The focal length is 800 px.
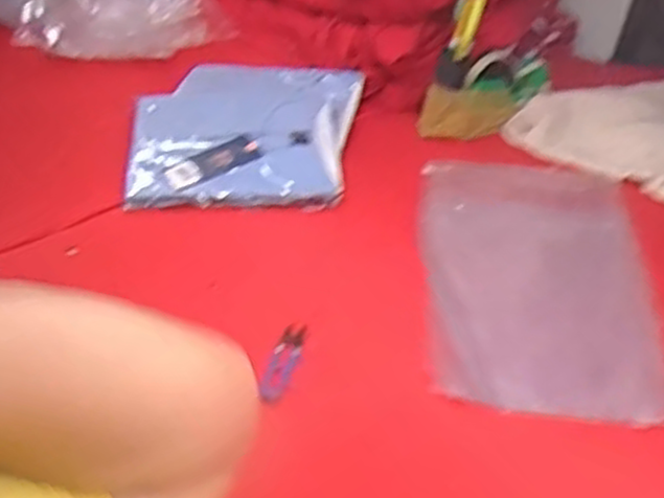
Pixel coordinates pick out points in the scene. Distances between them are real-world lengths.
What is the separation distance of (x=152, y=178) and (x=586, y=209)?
1.727 ft

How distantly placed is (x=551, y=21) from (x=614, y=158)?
13.79 inches

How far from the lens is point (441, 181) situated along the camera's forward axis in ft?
3.365

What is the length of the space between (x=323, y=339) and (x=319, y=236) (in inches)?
6.22

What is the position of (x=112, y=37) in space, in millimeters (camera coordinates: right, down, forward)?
(-341, -329, 1234)

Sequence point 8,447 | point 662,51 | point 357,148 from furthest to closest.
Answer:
point 662,51 > point 357,148 > point 8,447

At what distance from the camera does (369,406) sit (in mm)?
743

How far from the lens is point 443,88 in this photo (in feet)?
3.577

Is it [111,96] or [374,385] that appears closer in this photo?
[374,385]

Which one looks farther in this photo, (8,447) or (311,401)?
(311,401)

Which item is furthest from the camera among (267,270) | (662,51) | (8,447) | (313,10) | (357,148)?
(662,51)

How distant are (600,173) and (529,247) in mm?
202

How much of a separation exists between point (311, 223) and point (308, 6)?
442 mm

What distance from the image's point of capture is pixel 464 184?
40.20 inches

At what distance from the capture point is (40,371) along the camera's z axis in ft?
0.813

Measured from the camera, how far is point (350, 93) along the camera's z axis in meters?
1.159

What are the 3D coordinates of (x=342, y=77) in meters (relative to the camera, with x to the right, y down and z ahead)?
(0.015, -0.248, 1.167)

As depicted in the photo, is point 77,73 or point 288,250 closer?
point 288,250

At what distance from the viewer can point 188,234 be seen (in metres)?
0.921

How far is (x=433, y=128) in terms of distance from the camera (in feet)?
3.616

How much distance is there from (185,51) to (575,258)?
26.65 inches

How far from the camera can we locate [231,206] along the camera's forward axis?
0.954m

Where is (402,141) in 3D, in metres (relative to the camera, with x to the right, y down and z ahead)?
(0.094, -0.144, 1.088)
